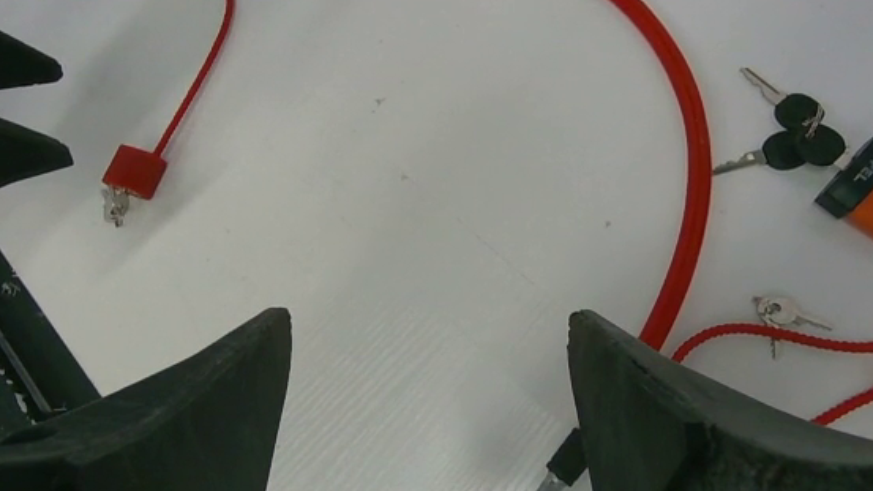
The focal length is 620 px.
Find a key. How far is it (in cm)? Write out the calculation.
Location: (824, 147)
Edges: (802, 156), (840, 137)
Size in pixels = sqrt((840 - 802)^2 + (156 - 137)^2) = 42 px
Physical size: about 2.2 cm
Depth = focal length * physical size / size in pixels = 620 * 2.2 / 42 = 32.5 cm
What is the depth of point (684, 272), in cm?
33.1
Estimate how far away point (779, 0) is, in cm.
37.7
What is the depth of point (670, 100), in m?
0.37
